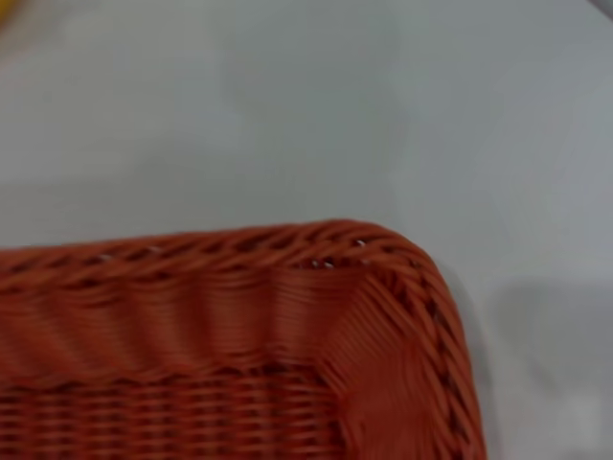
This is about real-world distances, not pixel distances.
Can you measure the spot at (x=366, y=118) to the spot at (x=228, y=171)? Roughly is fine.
3 inches
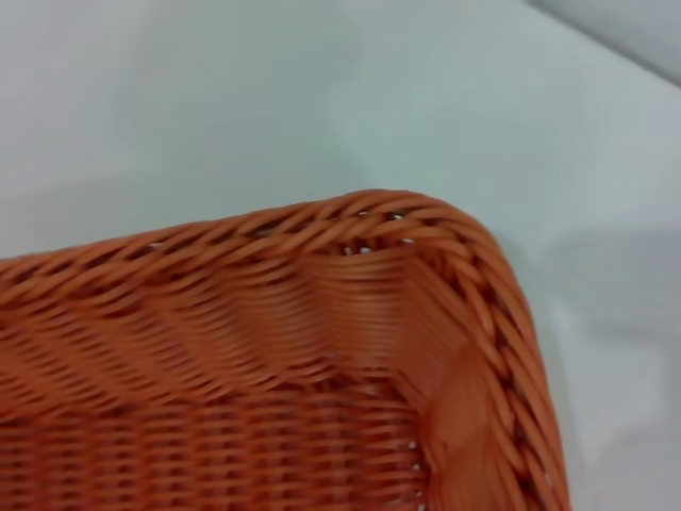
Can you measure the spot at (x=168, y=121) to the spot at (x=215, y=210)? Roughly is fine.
2 inches
